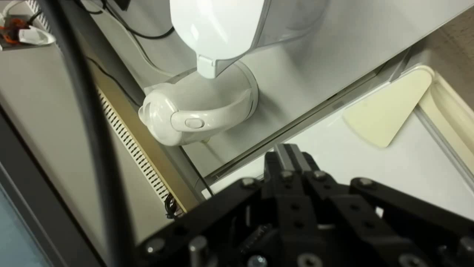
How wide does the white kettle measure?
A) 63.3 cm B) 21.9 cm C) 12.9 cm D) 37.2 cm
C
